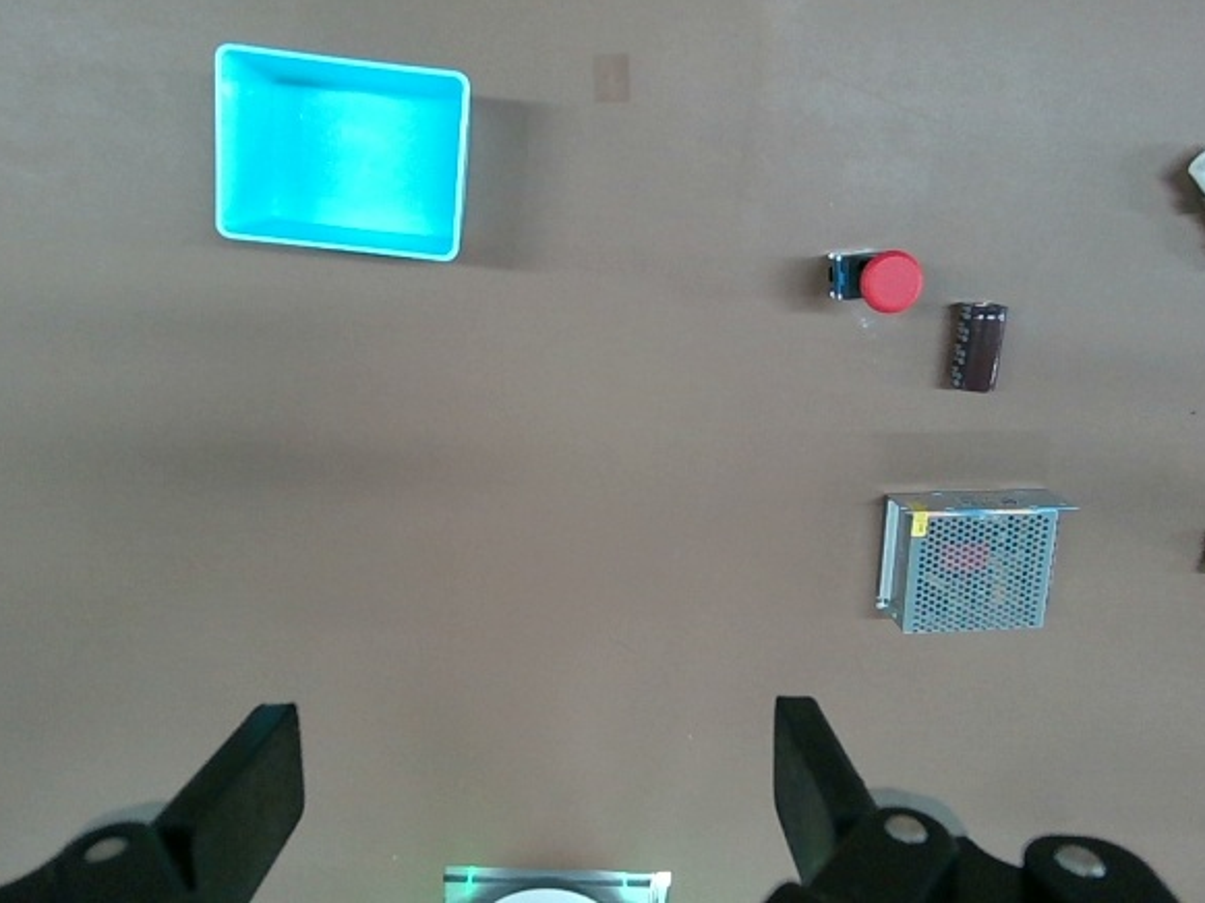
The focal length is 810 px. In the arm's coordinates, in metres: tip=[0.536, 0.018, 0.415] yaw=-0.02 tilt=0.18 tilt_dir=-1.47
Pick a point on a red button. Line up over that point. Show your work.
Red button: pixel (891, 276)
Going straight down, the gripper lands at: (563, 342)
Error right in the image ≈ 0.206 m
Error up in the image ≈ 0.050 m
Image right, in the arm's axes = (cos(yaw), sin(yaw)) = (cos(-0.02), sin(-0.02)) = (1.000, -0.020)
Image up, in the arm's axes = (-sin(yaw), cos(yaw)) = (0.020, 1.000)
Move = error right * image right + error up * image up = 0.206 * (1.000, -0.020) + 0.050 * (0.020, 1.000) = (0.207, 0.046) m
Target = tip + move = (0.536, 0.018) + (0.207, 0.046) = (0.743, 0.064) m
Length of the move = sqrt(0.207^2 + 0.046^2) = 0.212 m
Lined up before the move (within 0.02 m)? 0.212 >= 0.02, so no
